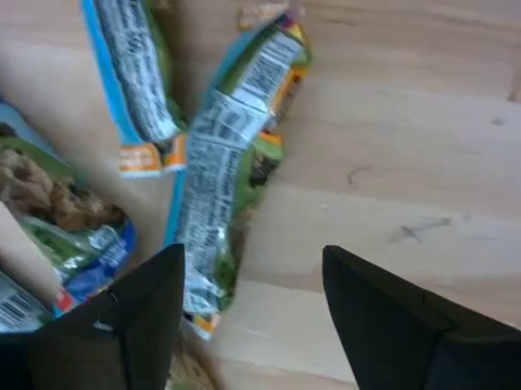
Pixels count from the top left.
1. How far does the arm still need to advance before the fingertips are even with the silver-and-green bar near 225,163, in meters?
0.025m
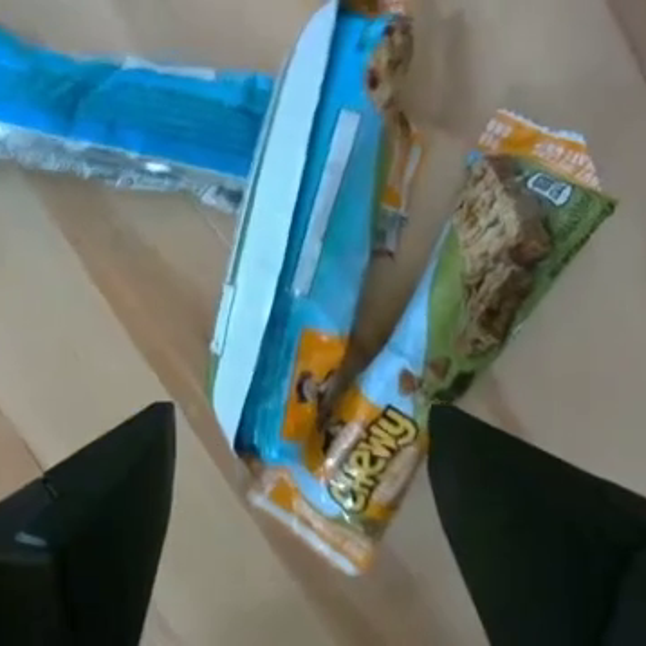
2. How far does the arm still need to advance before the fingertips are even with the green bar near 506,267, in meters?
0.055m
